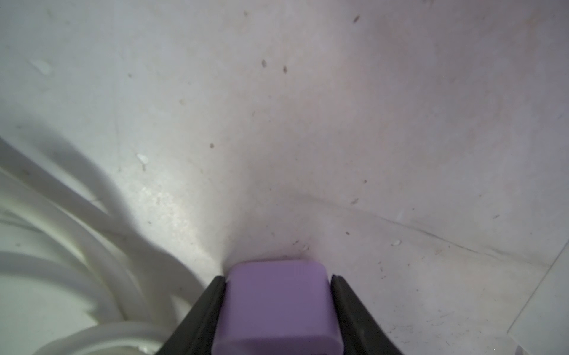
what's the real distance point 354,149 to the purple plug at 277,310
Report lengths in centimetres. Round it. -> 7
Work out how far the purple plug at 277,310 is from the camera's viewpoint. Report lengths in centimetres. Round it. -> 8
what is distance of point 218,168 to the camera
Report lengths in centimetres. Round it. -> 8
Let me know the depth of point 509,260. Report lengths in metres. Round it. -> 0.14
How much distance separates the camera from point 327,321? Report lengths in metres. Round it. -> 0.07
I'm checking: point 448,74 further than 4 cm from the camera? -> Yes.
